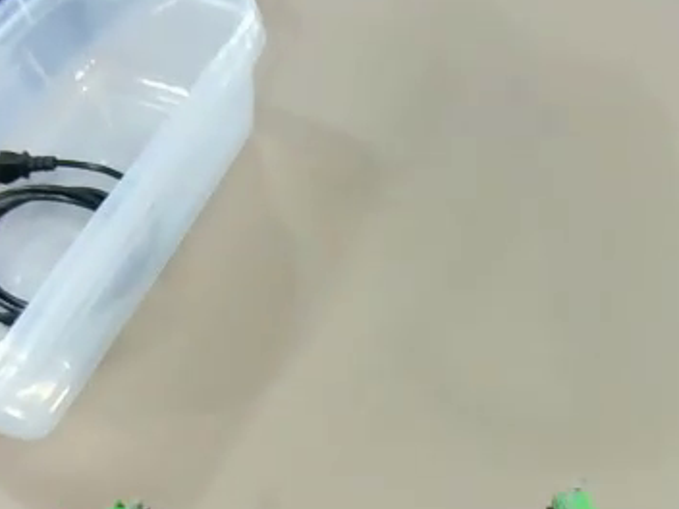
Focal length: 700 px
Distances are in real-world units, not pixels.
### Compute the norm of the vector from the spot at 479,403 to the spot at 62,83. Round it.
Best guess: 41 cm.

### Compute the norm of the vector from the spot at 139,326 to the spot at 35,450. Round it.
Best guess: 11 cm.

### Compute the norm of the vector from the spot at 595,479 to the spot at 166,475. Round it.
Best guess: 26 cm.

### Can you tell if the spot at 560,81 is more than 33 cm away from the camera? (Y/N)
Y

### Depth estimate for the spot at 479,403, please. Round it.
Depth: 41 cm.

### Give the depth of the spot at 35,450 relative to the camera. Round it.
Around 41 cm.

